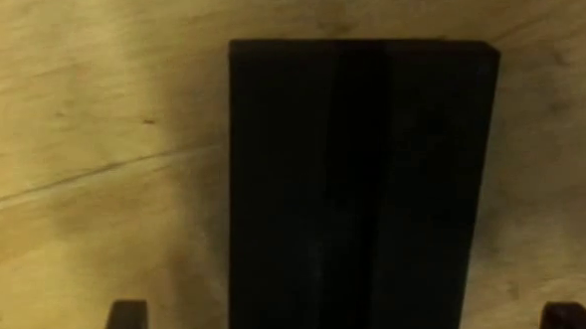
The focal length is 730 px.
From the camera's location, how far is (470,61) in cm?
17.8

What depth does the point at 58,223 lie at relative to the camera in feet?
0.661

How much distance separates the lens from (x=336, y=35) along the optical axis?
0.189m

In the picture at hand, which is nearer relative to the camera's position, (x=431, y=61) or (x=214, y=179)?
(x=431, y=61)

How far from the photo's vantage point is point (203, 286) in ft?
0.691

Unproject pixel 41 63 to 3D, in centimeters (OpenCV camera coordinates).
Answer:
(-6.6, -2.6, 18.7)

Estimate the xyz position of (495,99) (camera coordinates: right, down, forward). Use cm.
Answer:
(5.1, -1.6, 19.7)

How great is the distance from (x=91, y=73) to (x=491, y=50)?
9.9 centimetres

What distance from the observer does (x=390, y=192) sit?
7.40 inches

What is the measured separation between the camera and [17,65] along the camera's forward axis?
0.186 m

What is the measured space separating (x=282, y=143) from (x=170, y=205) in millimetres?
41

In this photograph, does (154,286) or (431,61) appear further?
(154,286)

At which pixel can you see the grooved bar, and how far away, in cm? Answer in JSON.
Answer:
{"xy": [353, 244], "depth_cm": 19.3}

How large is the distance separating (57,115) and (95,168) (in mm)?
17

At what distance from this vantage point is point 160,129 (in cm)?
19.4

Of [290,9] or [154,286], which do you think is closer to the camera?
[290,9]

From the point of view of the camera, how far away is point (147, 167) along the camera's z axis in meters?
0.197

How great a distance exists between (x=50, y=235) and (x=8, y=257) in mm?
15
